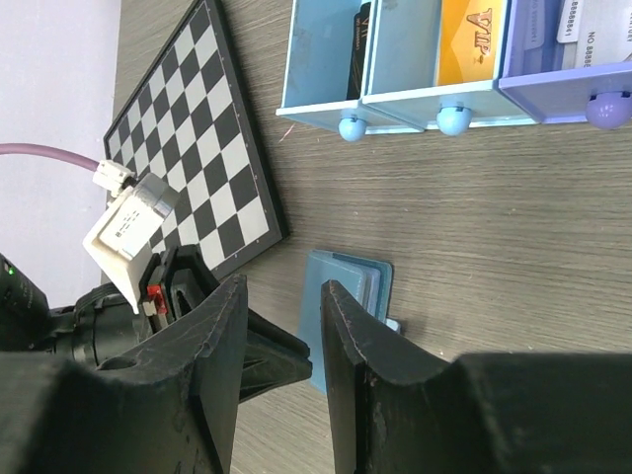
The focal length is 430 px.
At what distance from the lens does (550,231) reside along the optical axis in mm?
251

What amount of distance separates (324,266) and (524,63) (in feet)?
0.648

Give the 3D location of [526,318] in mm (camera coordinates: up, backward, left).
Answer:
(-48, -258, -124)

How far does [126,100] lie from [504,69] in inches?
23.52

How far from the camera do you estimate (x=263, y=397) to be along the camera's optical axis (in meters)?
0.410

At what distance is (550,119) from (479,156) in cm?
4.4

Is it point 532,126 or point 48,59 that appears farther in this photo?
point 48,59

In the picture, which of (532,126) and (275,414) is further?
(275,414)

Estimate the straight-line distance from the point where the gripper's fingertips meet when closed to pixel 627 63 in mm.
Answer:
154

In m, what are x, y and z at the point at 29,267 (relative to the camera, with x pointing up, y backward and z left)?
(-0.050, -0.671, 0.473)

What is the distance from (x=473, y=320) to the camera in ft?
0.915

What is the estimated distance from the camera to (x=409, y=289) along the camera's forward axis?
311mm

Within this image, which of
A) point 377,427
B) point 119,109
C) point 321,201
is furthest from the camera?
point 119,109

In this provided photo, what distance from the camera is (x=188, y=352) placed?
3.12 inches

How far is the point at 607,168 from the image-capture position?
234 millimetres

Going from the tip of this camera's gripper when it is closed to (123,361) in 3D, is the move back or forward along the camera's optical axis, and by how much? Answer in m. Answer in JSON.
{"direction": "back", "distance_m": 0.079}

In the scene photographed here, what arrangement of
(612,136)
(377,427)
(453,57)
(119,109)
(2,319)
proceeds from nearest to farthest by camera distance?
(377,427)
(2,319)
(612,136)
(453,57)
(119,109)

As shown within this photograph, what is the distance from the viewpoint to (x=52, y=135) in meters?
0.679

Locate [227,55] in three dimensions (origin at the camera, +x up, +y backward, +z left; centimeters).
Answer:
(18.6, -43.3, 9.1)

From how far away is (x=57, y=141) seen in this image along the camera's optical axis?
2.246ft

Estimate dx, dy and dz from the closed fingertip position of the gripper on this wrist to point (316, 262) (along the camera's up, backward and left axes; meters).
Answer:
(-0.004, -0.206, -0.011)

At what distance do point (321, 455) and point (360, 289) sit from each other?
15.5 centimetres

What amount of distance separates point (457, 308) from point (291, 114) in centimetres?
17.1

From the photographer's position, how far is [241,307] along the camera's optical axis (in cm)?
12.1

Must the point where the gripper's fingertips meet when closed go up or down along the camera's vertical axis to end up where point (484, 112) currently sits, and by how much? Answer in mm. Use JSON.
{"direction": "up", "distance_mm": 88}

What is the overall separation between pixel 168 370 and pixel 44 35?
2.615 feet

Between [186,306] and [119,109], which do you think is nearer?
[186,306]
